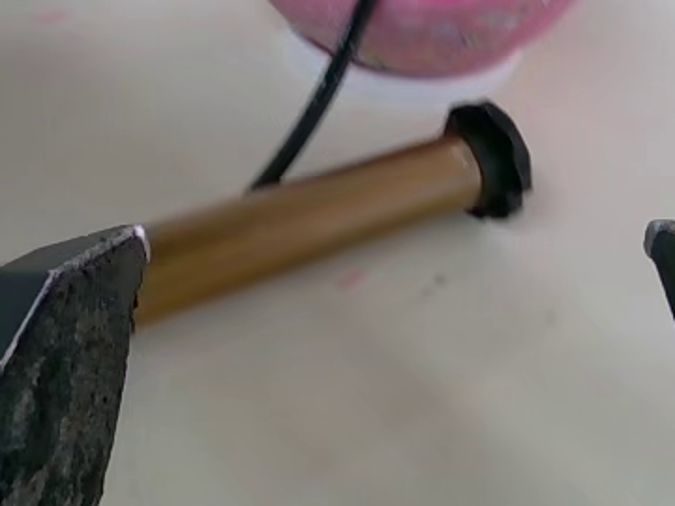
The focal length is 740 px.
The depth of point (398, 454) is 0.212 m.
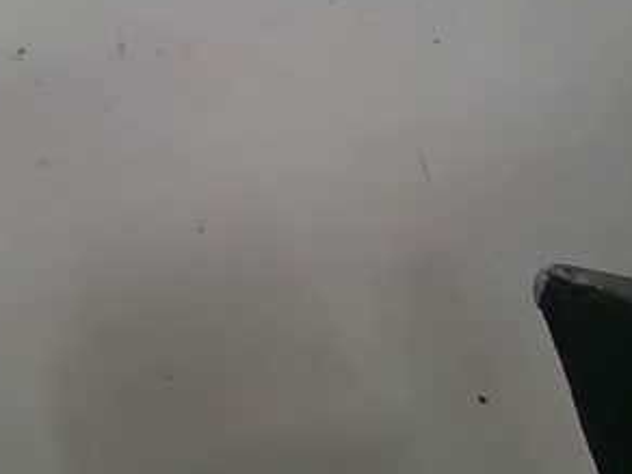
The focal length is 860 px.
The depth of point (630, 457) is 0.092 m.
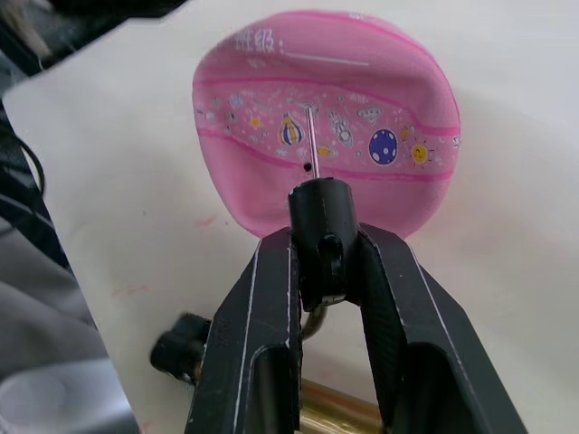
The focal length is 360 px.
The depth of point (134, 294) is 0.321 m.
